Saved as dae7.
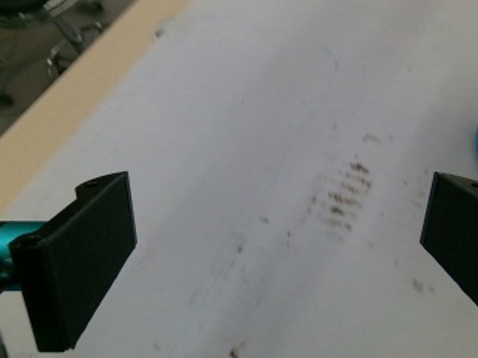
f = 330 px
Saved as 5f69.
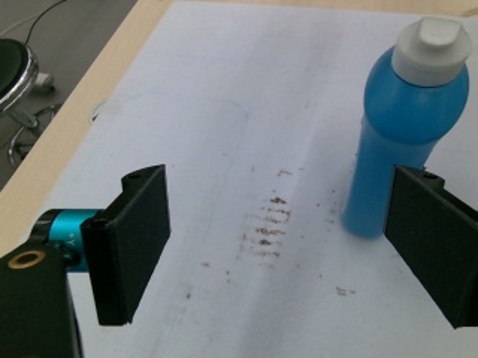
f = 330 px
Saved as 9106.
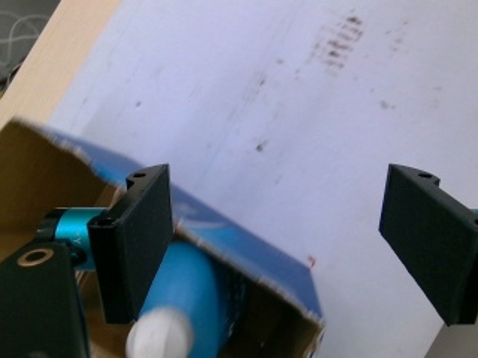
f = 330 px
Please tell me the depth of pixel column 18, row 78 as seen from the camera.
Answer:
43.9 centimeters
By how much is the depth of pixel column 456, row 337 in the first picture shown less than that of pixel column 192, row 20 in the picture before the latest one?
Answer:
28.1 centimeters
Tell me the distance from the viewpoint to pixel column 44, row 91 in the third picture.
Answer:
43.0 centimeters
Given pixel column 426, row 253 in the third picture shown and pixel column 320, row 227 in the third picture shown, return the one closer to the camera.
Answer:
pixel column 426, row 253 in the third picture shown
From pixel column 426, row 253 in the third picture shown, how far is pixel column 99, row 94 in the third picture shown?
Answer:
40.3 centimeters
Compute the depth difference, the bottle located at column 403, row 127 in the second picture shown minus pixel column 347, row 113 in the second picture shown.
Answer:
-19.6 centimeters
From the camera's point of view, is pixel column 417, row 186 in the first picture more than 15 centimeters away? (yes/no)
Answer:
yes
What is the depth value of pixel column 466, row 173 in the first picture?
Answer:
26.9 centimeters
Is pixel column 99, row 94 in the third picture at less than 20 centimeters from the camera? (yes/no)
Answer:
no
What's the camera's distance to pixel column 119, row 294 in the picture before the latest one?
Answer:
7.5 centimeters
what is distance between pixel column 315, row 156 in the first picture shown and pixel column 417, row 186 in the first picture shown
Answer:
8.9 centimeters
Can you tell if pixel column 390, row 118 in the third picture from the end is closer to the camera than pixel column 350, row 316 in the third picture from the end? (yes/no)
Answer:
no
